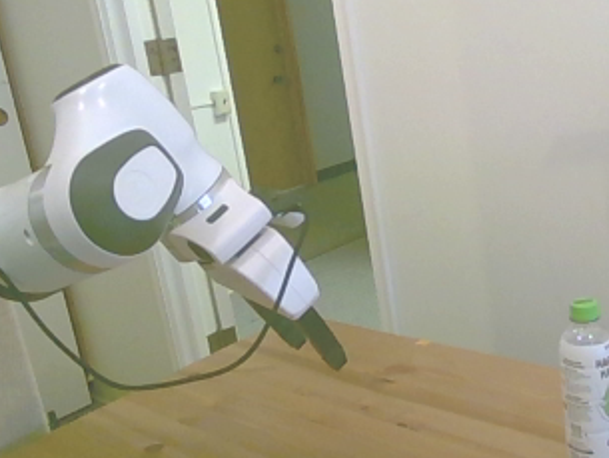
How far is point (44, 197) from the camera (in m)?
0.59
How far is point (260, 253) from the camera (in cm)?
67.2
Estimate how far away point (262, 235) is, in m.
0.68
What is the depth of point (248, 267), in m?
0.67
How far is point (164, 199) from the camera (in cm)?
62.6
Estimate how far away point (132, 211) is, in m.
0.60
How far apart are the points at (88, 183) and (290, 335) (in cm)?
31.9
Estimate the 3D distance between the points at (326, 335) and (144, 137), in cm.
25.5
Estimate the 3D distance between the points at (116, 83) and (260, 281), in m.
0.20
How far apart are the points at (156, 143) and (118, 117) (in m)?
0.04
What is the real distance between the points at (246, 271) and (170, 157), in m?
0.11
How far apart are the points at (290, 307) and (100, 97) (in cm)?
23.1
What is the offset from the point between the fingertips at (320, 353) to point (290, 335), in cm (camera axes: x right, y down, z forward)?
-3.5, -1.6, 2.3
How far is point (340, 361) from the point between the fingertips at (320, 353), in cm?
4.8
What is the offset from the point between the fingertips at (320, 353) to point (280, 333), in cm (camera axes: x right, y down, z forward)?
-4.4, -1.9, 1.6
